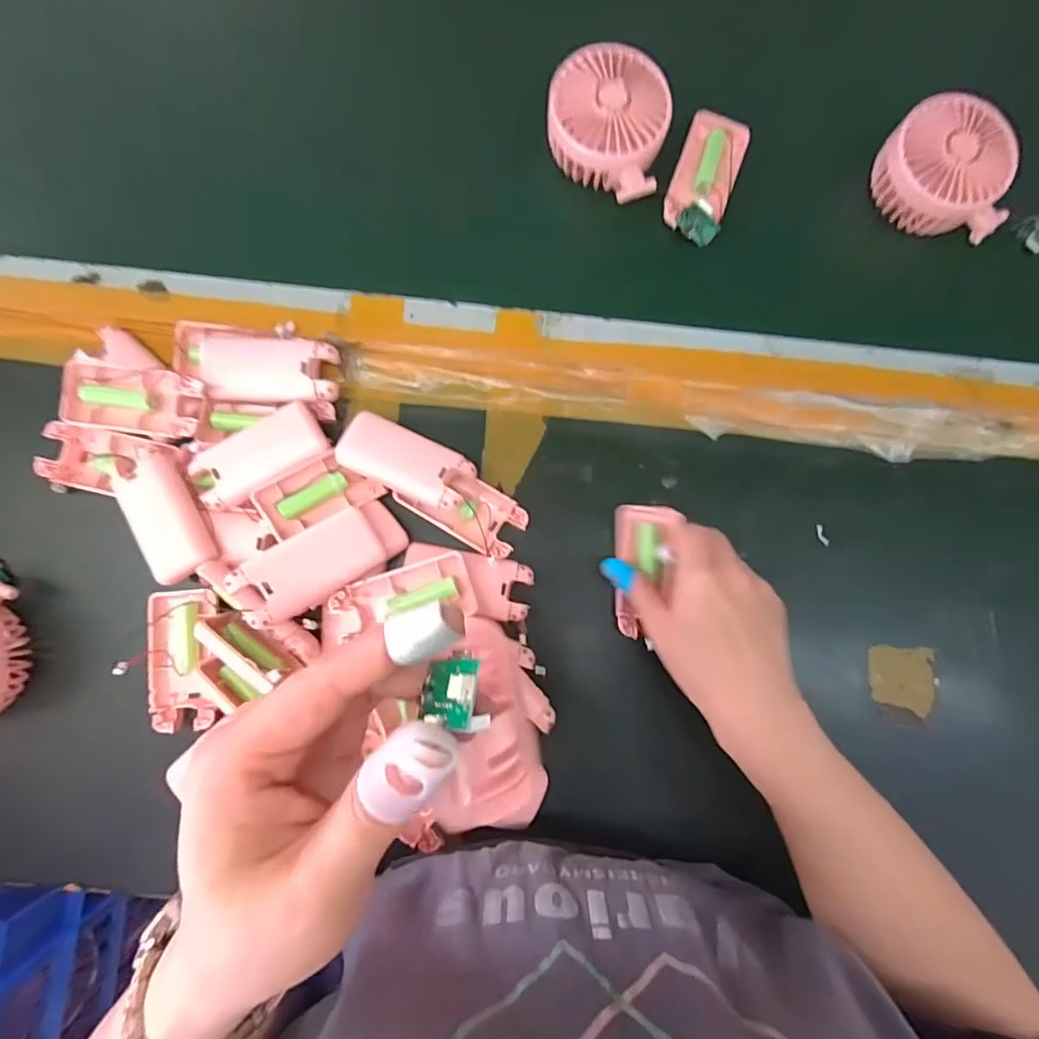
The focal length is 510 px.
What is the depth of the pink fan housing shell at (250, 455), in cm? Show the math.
Endpoints: (200, 497), (323, 430)
True size ~ 9.9 cm
Apparent size = sqrt((323 - 200)**2 + (497 - 430)**2) = 140 px
Distance = focal length * true size / apparent size = 510 * 9.9 / 140 = 36.1 cm
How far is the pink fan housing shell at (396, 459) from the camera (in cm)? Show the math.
Endpoints: (339, 439), (460, 497)
True size ~ 9.7 cm
Apparent size = sqrt((460 - 339)**2 + (497 - 439)**2) = 134 px
Distance = focal length * true size / apparent size = 510 * 9.7 / 134 = 36.9 cm
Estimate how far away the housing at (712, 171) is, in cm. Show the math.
Endpoints: (725, 116), (684, 237)
True size ~ 10.0 cm
Apparent size = sqrt((725 - 684)**2 + (237 - 116)**2) = 128 px
Distance = focal length * true size / apparent size = 510 * 10.0 / 128 = 39.8 cm
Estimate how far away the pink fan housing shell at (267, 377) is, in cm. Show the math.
Endpoints: (174, 355), (337, 384)
True size ~ 12.0 cm
Apparent size = sqrt((337 - 174)**2 + (384 - 355)**2) = 166 px
Distance = focal length * true size / apparent size = 510 * 12.0 / 166 = 36.9 cm
